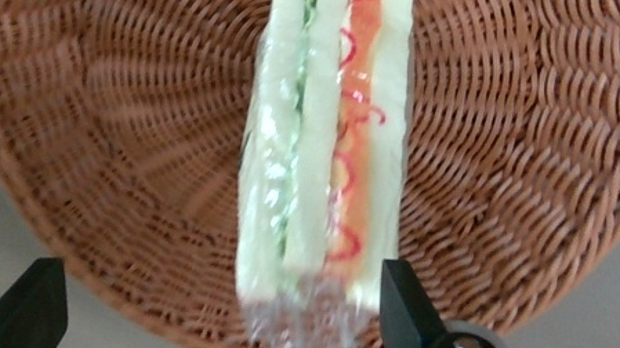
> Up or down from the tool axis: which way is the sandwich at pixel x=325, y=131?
Up
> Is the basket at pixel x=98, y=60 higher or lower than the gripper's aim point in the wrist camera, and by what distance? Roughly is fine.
Up by 5 cm
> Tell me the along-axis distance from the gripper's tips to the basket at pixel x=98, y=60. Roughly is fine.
12 cm
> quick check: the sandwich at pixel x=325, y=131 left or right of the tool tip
Right
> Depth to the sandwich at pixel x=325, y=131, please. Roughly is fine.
17 cm
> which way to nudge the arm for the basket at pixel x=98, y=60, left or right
Left
